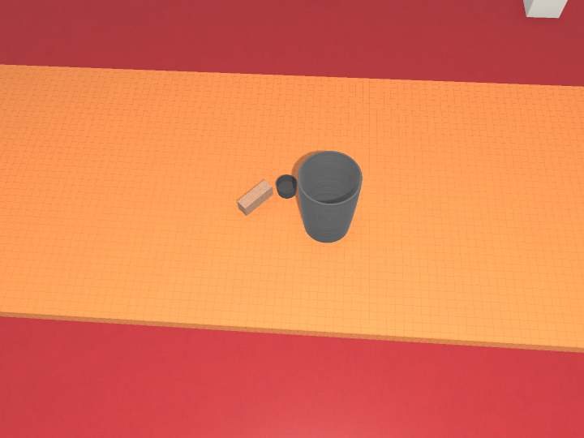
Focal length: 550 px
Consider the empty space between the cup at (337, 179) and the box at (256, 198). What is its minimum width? Approximately 7 cm
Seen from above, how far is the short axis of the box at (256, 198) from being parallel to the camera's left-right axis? Approximately 48°
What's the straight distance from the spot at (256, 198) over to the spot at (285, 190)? Approximately 6 cm
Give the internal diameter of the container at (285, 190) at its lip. Approximately 4 cm
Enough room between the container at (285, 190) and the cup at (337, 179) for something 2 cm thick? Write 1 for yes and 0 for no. 1
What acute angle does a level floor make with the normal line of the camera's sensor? Approximately 61°
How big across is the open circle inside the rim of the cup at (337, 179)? Approximately 9 cm
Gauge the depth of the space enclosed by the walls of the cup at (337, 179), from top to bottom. Approximately 14 cm
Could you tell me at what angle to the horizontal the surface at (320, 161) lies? Approximately 88°
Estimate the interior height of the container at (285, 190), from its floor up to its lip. Approximately 2 cm
